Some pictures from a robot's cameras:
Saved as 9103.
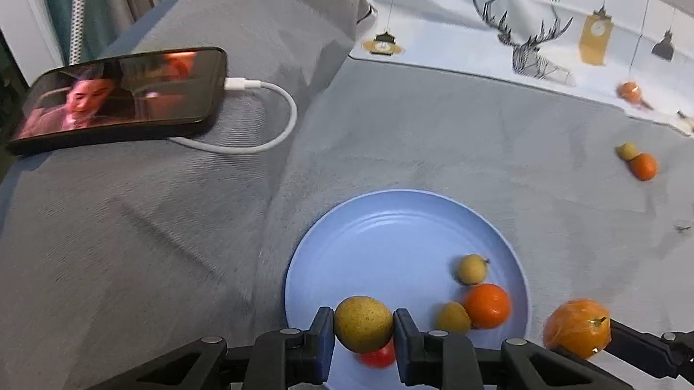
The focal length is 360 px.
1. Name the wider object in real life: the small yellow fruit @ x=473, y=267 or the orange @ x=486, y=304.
orange
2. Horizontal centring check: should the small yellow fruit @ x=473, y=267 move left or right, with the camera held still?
left
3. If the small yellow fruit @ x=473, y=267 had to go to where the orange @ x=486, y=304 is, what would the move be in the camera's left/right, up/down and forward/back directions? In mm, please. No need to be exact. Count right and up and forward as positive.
(+5, -27, -24)
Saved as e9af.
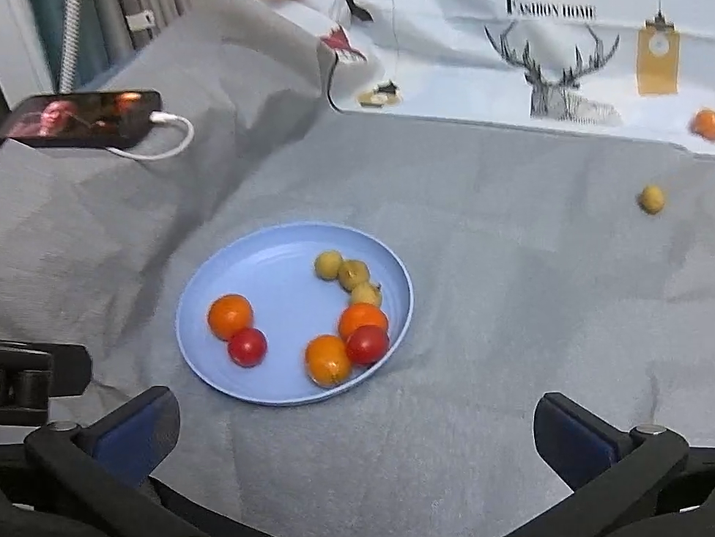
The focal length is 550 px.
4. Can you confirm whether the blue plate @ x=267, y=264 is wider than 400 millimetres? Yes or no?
no
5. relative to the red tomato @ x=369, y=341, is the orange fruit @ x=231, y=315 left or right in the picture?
left
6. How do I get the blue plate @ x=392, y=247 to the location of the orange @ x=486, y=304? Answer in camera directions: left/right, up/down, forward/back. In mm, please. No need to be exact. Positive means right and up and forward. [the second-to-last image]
(+71, -42, -44)
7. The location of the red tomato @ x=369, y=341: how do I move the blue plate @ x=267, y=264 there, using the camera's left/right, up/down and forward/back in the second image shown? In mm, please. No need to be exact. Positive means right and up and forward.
(+91, -55, -108)
